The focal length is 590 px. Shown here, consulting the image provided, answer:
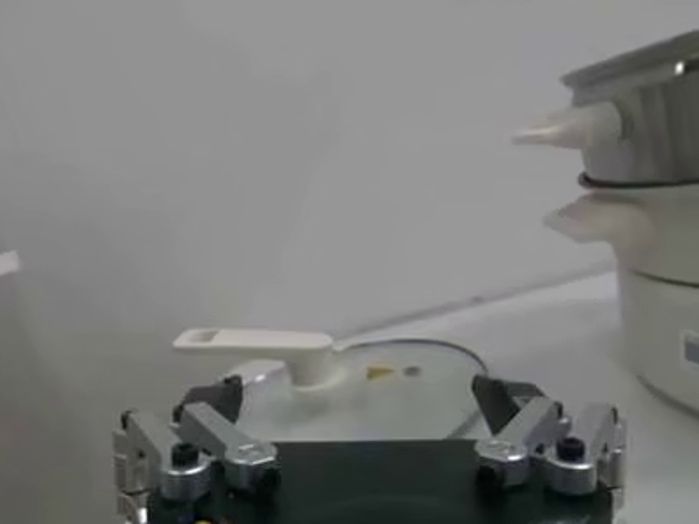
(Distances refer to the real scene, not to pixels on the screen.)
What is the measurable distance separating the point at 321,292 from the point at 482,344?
0.792ft

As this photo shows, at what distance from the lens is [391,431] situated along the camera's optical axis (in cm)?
45.2

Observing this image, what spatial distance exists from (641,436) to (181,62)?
62.6cm

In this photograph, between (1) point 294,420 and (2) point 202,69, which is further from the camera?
(2) point 202,69

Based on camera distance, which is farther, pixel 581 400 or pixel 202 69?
pixel 202 69

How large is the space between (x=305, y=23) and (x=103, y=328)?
479 mm

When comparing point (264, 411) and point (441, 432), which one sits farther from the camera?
point (264, 411)

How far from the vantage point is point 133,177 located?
74.0 centimetres

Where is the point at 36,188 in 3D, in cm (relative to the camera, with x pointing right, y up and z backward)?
(-41.6, 9.8, -75.3)

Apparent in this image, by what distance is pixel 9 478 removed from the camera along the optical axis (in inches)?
33.19

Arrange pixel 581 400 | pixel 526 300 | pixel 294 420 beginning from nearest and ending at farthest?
pixel 581 400 → pixel 294 420 → pixel 526 300

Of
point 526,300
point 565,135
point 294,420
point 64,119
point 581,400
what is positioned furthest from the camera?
point 64,119

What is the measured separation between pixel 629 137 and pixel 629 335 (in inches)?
5.75

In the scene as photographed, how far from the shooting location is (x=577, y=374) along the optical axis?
464 mm

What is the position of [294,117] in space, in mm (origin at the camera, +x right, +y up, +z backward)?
(-68, 177, -711)

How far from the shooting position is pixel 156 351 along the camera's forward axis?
2.573 ft

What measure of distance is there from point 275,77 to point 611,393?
50.7cm

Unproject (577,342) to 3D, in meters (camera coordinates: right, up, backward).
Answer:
(0.201, -0.071, -0.525)

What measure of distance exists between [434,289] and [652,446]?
404 mm

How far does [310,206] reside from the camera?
0.730m

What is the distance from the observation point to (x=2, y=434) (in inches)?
32.66

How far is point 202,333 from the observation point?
0.555 m

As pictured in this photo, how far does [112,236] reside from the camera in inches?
29.84
